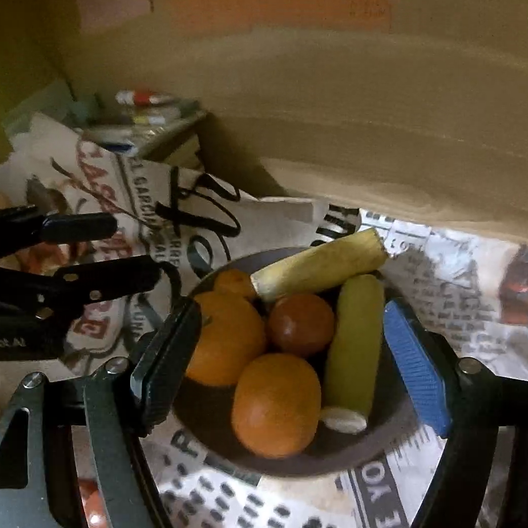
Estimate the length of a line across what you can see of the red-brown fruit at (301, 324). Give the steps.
Physical size ≈ 4.6 cm
Edge pixels: (268, 314), (333, 334)
Size in the image = √((333 - 268)² + (334 - 314)²) = 68 px
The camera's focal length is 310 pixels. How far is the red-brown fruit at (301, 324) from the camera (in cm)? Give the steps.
Distance = focal length · physical size / size in the image = 310 · 4.6 / 68 = 21.0 cm
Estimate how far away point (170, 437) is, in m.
0.176
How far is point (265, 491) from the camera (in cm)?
14.7
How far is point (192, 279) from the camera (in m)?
0.289
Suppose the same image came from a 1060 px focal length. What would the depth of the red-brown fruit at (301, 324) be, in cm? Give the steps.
Distance = focal length · physical size / size in the image = 1060 · 4.6 / 68 = 71.7 cm
